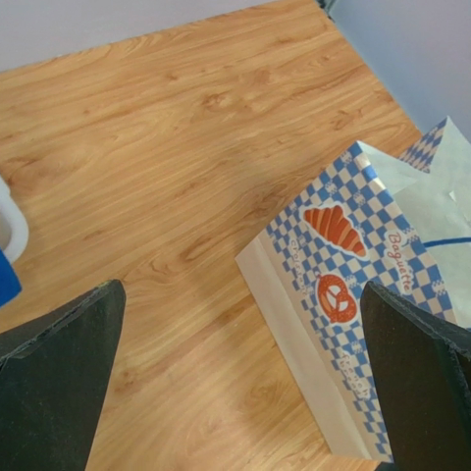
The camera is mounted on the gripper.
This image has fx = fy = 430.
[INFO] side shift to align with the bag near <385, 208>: Right by 0.113 metres.
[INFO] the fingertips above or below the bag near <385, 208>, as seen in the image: Below.
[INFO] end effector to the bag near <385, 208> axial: 0.158 metres.
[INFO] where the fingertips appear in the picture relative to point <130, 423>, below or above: Above.
